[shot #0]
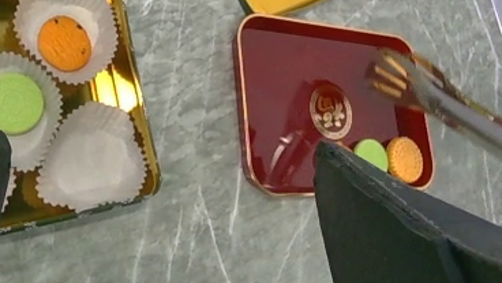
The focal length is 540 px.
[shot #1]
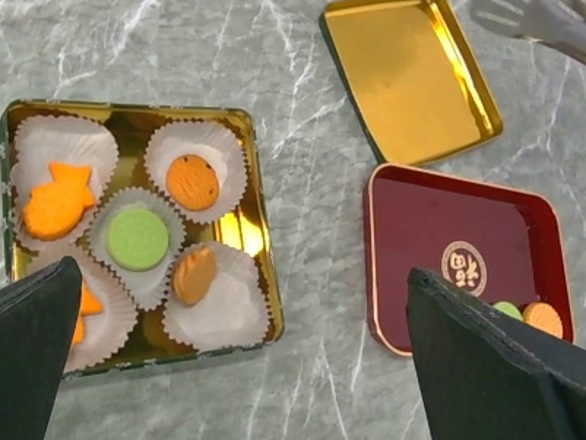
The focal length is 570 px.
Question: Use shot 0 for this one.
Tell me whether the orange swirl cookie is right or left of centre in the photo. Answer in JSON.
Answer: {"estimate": "left"}

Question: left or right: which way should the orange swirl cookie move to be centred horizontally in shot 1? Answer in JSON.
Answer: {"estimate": "right"}

